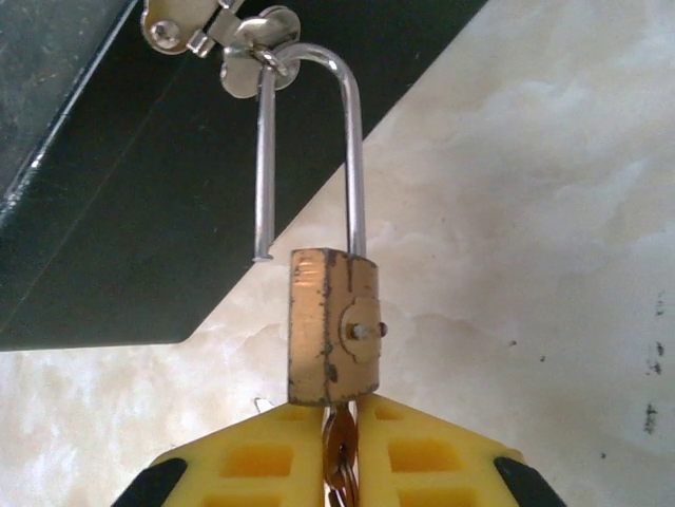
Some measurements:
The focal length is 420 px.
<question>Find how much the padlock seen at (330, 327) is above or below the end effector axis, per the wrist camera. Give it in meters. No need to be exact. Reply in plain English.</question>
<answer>Looking through the wrist camera, the vertical separation between the gripper's forward line and the padlock seen at (330, 327) is 0.03 metres up.</answer>
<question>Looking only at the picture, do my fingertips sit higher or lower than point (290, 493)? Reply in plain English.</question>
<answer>The fingertips are higher in the picture.</answer>
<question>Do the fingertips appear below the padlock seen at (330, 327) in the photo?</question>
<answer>Yes.</answer>
